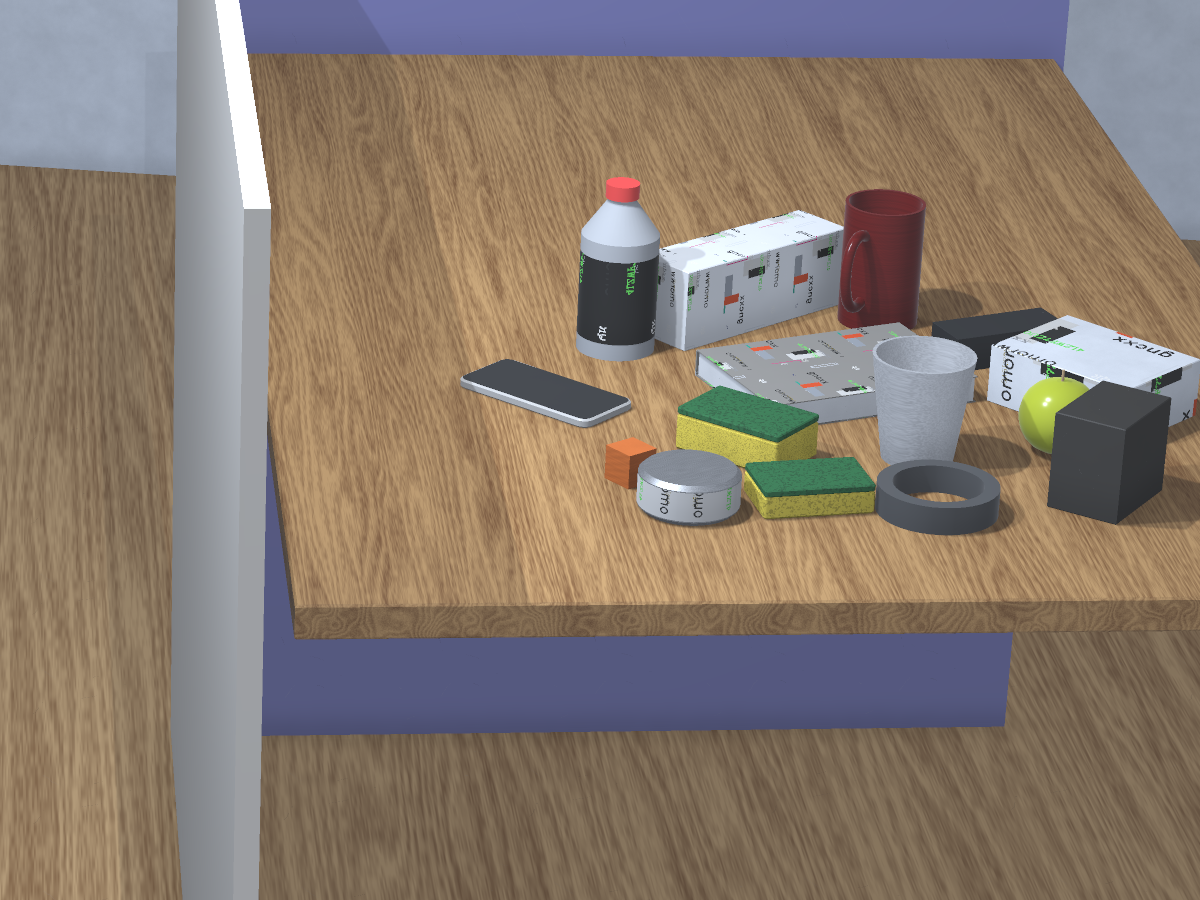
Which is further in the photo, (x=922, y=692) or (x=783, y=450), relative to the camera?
(x=922, y=692)

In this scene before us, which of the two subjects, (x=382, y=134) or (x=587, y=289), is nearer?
(x=587, y=289)

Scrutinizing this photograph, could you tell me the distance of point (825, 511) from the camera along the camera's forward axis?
3607mm

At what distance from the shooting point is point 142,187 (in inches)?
264.04

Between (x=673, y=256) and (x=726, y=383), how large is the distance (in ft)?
0.541

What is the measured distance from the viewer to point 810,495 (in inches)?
141.72

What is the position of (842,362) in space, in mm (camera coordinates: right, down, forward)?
(212, -77, 3866)

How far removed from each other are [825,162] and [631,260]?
61.4cm

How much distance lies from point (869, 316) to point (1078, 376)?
275 mm

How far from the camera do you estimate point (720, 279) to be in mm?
3942

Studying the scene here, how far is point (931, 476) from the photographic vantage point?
12.012 ft

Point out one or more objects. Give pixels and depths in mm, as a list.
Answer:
- sponge [809,487]: 3598 mm
- can [689,487]: 3565 mm

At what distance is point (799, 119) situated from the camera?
4.567m

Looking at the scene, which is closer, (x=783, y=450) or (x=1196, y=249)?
(x=783, y=450)

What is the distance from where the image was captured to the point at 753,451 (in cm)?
368.3

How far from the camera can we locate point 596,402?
3795 millimetres

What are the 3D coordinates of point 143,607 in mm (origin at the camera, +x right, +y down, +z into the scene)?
(-549, 189, 5307)

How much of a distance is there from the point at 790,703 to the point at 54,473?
3.710 feet
